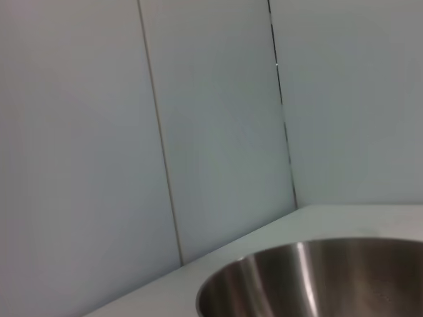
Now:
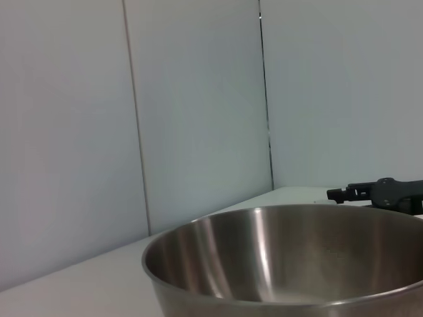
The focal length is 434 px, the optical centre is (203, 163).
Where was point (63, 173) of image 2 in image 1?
[99, 208]
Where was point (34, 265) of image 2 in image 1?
[75, 302]
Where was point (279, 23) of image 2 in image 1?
[295, 45]
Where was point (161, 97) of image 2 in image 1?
[187, 126]
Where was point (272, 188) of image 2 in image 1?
[296, 207]
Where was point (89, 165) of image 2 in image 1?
[123, 199]
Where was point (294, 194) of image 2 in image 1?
[320, 214]
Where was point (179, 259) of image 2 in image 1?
[229, 300]
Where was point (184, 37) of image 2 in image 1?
[206, 66]
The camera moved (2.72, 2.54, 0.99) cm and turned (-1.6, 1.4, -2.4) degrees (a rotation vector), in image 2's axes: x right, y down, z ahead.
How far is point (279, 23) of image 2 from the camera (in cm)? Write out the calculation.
Match in image 1: (295, 45)
Lens distortion: small
Without the rotation = (295, 45) rotated by (1.6, -1.4, 2.4) degrees = (290, 36)
Parallax in y = 36 - 23 = 13 px
Pixels from centre = 36 - 163 = -127 px
Depth = (focal length · move down - pixels from centre · move ahead) / parallax = (434 · 2.54 - (-127) · 0.99) / 13 = (1102.36 - (-125.73)) / 13 = 1228.09 / 13 = 94.5 cm
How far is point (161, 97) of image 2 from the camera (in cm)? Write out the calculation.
Match in image 1: (187, 126)
Lens distortion: small
Without the rotation = (187, 126) rotated by (1.6, -1.4, 2.4) degrees = (178, 113)
Parallax in x = 178 - 161 = 17 px
Pixels from centre = 178 - 203 = -25 px
Depth = (focal length · move right - pixels from centre · move ahead) / parallax = (434 · 2.72 - (-25) · 0.99) / 17 = (1180.48 - (-24.75)) / 17 = 1205.23 / 17 = 70.9 cm
